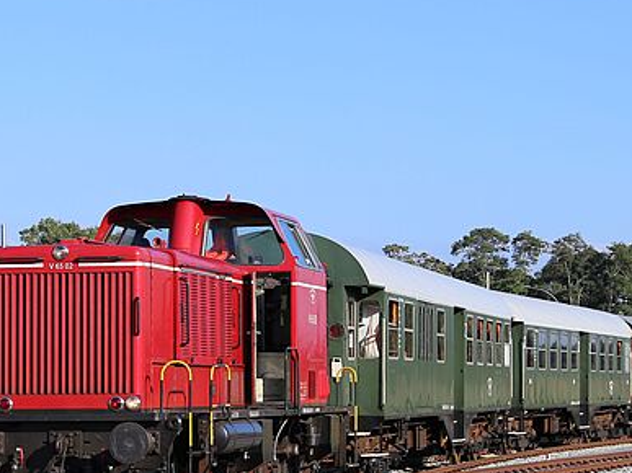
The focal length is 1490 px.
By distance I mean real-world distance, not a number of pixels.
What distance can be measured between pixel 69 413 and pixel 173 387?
121cm

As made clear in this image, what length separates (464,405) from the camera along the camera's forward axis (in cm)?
2860

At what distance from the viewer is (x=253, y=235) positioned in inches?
750

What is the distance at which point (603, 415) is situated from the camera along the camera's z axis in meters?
41.9

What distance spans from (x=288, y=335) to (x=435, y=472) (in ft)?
30.3

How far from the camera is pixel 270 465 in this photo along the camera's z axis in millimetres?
18747

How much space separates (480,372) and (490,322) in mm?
1489

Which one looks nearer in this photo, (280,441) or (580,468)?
(280,441)

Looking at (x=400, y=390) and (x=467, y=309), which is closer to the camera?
(x=400, y=390)

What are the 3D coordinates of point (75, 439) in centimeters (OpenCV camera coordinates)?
(-245, 208, 1512)

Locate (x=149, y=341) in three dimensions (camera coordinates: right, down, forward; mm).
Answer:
(-1746, 1105, 15576)

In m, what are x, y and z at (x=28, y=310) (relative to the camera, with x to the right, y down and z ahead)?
(-3.05, 0.79, 15.80)

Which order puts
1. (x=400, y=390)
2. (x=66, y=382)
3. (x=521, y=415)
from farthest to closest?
(x=521, y=415)
(x=400, y=390)
(x=66, y=382)

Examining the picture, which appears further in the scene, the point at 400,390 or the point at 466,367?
the point at 466,367

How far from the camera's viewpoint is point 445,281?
95.5 feet

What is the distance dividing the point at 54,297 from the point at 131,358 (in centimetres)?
111

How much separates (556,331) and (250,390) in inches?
768

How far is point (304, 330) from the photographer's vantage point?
62.3 ft

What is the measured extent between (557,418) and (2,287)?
2479 centimetres

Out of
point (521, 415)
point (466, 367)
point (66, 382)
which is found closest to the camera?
point (66, 382)

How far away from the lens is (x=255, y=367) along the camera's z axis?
18.2 meters

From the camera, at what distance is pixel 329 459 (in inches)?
833

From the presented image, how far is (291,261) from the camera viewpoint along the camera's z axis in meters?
18.6
